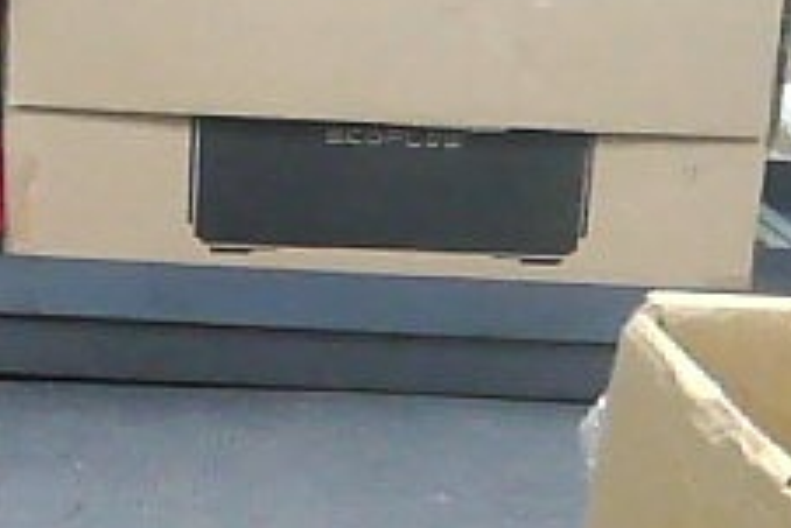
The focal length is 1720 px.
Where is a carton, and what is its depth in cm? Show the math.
Location: (271, 78)
Edge pixels: (6, 64), (772, 100)
Span in the image = √((772 - 6)² + (100 - 64)²) = 767 px
Actual span ≈ 45.7 cm
Depth = focal length × actual span / span in the image = 1720 × 45.7 / 767 = 102.5 cm
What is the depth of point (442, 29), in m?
1.023
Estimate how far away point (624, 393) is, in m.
0.545
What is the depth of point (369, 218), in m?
1.059
